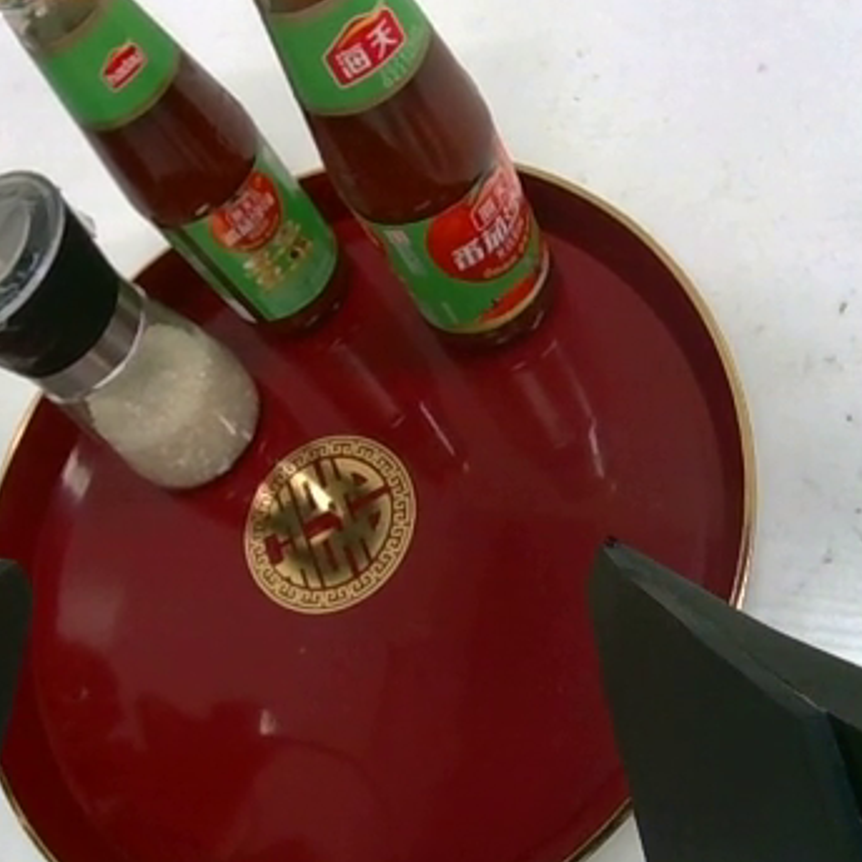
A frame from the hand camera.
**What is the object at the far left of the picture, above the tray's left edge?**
It is a clear shaker or grinder with a black top, filled with pale grains.

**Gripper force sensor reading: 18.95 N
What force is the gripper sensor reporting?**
18.95 N

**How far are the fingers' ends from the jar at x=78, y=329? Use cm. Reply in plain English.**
Roughly 19.5 centimeters.

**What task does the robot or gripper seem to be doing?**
Probably picking up or placing condiments on a tray

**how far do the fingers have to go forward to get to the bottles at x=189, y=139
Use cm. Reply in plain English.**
20.5 centimeters or so.

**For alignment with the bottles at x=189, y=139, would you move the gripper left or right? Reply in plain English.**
The answer is left.

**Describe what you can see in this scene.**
A round, dark red tray with a gold rim and a gold emblem sits on a white surface. Two sauce bottles with green labels and a black-topped grinder of pale grains stand on it. Dark gripper fingers show at the left and right edges of the view.

